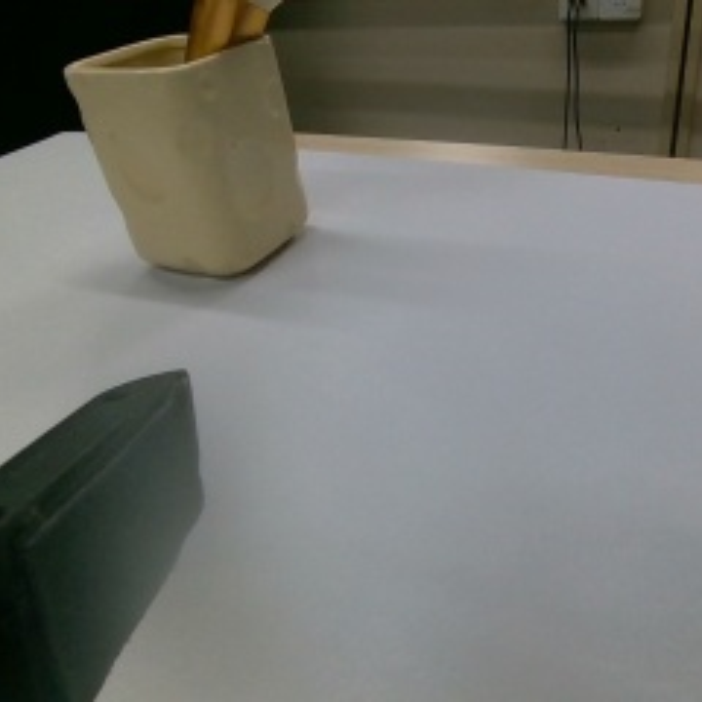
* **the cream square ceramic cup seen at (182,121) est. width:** 9.6 cm.
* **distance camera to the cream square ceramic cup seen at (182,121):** 28.8 cm.
